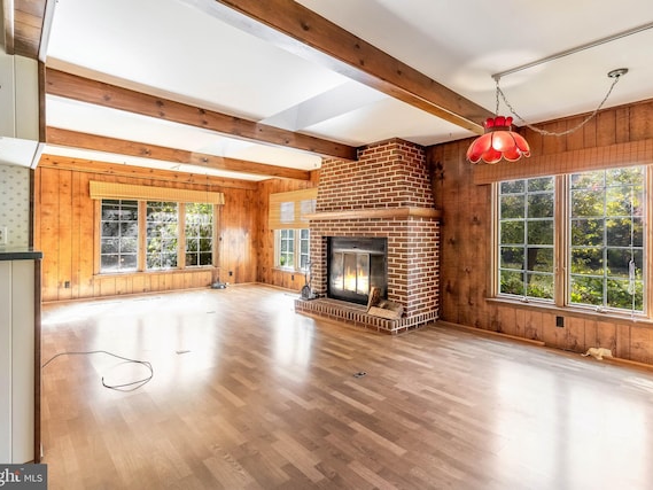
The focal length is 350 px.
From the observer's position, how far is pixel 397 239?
4629 millimetres

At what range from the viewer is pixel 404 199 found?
4623 millimetres

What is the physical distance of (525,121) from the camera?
388 cm

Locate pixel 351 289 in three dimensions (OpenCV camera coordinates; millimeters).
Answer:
(396, 691, 5324)

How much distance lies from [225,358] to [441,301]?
310 cm

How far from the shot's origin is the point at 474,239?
4.61m

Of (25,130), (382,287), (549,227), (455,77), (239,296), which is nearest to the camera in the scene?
(25,130)

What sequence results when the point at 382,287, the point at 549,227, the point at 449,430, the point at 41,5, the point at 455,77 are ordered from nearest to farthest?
the point at 41,5, the point at 449,430, the point at 455,77, the point at 549,227, the point at 382,287

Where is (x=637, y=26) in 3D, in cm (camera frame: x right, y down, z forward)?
(195, -137, 211)

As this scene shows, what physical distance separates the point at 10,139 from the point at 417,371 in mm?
3315

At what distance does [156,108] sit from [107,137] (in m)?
2.10

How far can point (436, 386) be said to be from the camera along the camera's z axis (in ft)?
9.48

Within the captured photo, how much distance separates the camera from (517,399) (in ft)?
8.69

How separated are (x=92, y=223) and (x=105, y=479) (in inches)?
248

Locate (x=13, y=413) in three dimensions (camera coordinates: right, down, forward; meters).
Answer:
(-1.63, 0.88, 1.84)

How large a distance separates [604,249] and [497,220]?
1.17 meters

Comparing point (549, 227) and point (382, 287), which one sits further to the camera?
point (382, 287)

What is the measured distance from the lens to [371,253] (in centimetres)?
504

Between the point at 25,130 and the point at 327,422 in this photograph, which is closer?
the point at 25,130

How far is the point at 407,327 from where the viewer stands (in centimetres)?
453

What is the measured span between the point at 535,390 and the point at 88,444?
127 inches

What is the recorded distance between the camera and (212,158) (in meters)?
5.97

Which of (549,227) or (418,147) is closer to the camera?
(549,227)
